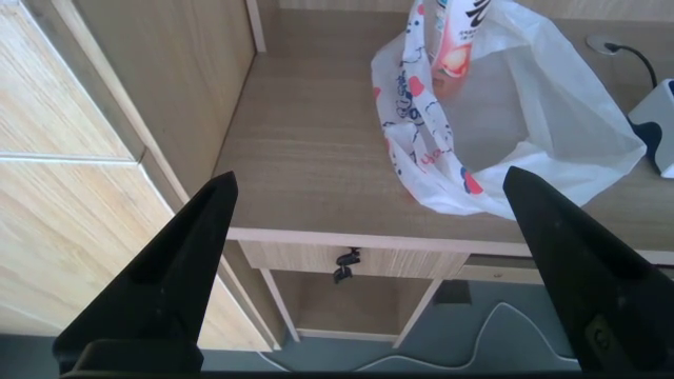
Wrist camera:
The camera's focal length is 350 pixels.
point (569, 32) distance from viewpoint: 24.1 in
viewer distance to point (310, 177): 16.2 in
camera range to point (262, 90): 19.5 in
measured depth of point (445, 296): 40.7 in
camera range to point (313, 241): 15.2 in
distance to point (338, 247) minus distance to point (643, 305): 13.2 in
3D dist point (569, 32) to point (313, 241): 23.1 in
